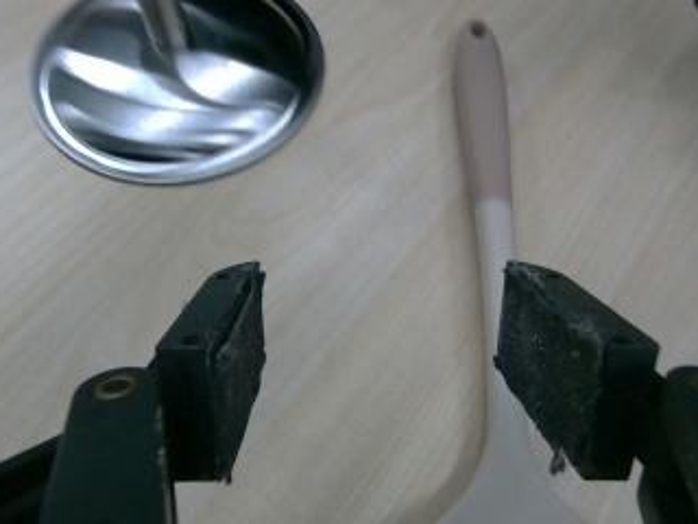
[request] From this vantage point, how far off is the spot at (x=337, y=337)? Roughly is fine.
[reply] 191 millimetres
[request] What's the depth to the skimmer @ (x=487, y=143)? Roughly is fine.
[reply] 225 millimetres
[request] How far back from the lens is the spot at (x=655, y=121)? Roughly is fine.
[reply] 250 millimetres
[request] Let me know the depth of the spot at (x=515, y=415). Roughly is fine.
[reply] 181 millimetres
[request] Taking 95 millimetres as the threshold, is the spot at (x=27, y=97) beyond it from the camera? Answer yes or no.
[reply] yes
[request] camera to the spot at (x=371, y=256) distance pls
Roughly is fine.
[reply] 206 millimetres
